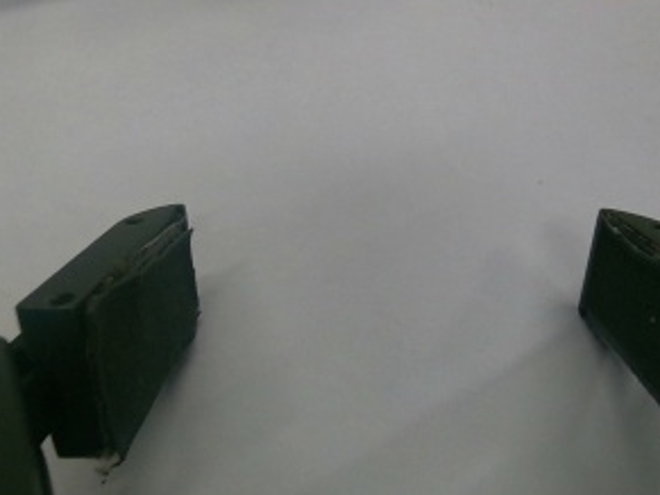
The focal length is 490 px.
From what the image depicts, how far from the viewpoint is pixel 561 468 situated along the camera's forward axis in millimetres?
86

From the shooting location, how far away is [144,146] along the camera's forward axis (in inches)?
5.23

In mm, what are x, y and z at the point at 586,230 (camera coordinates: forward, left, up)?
(114, -62, 4)

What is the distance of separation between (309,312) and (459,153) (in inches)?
2.35

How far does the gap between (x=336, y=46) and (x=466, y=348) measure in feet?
0.341

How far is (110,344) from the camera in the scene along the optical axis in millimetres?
66

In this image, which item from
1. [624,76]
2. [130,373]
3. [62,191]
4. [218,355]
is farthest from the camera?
[624,76]

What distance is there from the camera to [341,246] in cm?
11.4

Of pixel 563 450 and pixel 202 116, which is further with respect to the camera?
pixel 202 116

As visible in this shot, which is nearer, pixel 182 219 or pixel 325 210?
pixel 182 219

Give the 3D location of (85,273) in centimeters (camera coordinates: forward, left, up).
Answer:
(6.9, 3.3, -0.4)

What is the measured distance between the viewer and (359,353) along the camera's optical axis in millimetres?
100

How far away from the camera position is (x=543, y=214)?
11.7 cm

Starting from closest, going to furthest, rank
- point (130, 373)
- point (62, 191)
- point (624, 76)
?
point (130, 373), point (62, 191), point (624, 76)

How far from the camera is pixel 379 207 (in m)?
0.120

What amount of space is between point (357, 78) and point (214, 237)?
0.219 ft

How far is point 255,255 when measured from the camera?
0.113m

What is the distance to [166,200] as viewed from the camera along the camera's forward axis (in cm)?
12.3

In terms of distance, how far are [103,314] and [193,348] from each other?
3.9cm

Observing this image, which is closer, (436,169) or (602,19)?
(436,169)

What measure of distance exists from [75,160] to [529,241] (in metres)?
0.116

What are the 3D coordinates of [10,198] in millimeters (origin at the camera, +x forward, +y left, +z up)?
(124, 78, 12)

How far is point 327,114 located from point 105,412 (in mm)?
98
